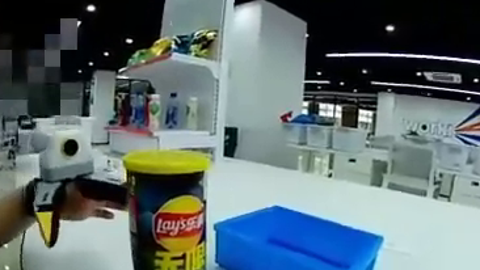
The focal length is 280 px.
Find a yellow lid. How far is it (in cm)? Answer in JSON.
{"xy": [147, 163], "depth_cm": 18.0}
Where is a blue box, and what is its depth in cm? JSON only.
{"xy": [278, 258], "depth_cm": 34.7}
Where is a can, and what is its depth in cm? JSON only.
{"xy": [168, 206], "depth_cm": 18.7}
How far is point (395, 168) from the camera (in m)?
2.260
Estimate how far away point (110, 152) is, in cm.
163.0
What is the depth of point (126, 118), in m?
1.512
